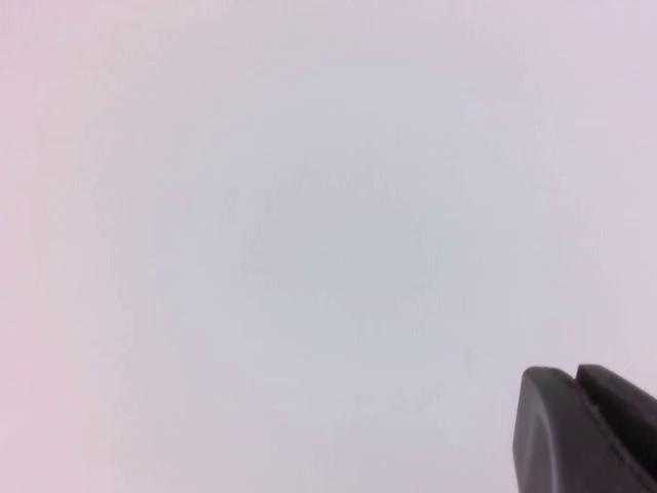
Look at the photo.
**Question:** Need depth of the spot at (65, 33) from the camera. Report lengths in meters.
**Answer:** About 0.437 m.

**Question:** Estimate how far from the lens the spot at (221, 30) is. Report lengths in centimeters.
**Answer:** Approximately 43.0 cm.

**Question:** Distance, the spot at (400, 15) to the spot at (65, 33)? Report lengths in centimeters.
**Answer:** 23.3 cm or so.

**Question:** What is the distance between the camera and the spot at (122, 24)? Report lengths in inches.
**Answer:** That's 17.0 in.

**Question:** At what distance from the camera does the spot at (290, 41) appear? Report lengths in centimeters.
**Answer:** The camera is 42.8 cm from the spot at (290, 41).

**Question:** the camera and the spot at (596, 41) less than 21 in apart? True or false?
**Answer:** true

